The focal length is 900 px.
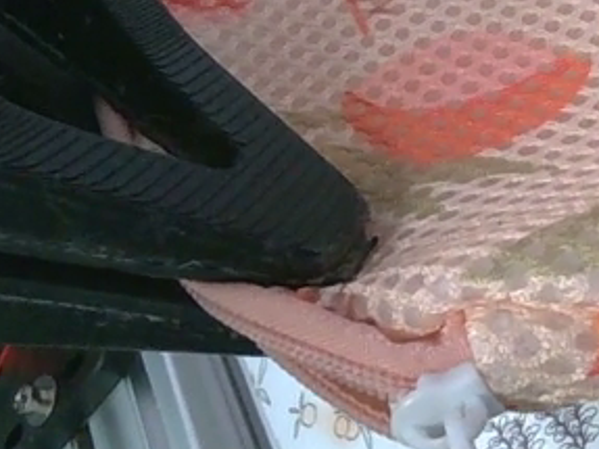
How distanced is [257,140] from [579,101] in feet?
0.128

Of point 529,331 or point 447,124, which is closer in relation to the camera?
point 529,331

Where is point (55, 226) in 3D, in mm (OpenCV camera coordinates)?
(-22, 0, 93)

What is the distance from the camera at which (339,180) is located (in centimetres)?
10.5

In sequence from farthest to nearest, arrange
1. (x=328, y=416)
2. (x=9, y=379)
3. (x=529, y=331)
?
(x=9, y=379) → (x=328, y=416) → (x=529, y=331)

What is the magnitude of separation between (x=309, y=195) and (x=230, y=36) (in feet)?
0.163

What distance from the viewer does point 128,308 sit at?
0.099 m

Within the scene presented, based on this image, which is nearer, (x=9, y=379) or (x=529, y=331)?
(x=529, y=331)

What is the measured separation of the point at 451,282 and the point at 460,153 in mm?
30

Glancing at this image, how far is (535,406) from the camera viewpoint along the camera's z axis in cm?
8.2

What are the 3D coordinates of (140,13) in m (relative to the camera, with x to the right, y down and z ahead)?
(-0.018, -0.025, 0.115)

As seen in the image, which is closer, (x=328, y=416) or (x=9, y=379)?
(x=328, y=416)

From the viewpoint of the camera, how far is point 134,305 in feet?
0.328

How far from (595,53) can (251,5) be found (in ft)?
0.189

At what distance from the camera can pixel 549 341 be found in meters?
0.078

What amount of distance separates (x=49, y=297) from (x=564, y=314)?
5.3cm

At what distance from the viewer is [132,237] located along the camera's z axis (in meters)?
0.094

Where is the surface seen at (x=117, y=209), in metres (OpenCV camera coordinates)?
(-0.017, -0.001, 0.093)

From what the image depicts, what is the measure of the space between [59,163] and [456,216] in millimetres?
40

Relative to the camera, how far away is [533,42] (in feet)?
0.376

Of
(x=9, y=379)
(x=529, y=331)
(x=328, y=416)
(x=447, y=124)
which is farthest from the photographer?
(x=9, y=379)

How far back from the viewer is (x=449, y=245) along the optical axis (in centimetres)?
9.1

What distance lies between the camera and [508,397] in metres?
0.081
